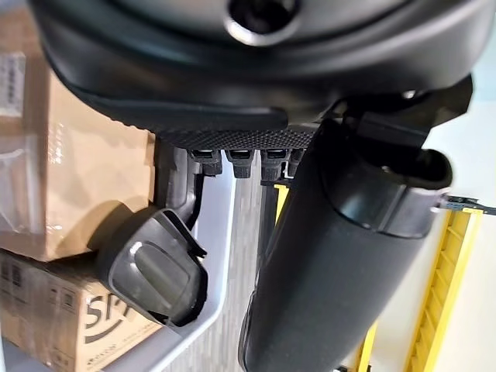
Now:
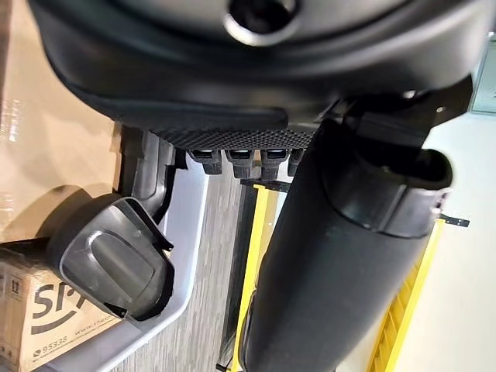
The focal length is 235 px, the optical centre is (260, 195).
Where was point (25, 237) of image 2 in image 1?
[75, 252]
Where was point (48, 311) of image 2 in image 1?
[98, 321]
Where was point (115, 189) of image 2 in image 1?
[150, 201]
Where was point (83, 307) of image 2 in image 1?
[129, 315]
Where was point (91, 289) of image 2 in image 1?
[135, 298]
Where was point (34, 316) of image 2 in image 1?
[86, 326]
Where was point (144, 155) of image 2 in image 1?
[176, 166]
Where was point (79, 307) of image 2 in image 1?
[125, 315]
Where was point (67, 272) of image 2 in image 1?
[115, 283]
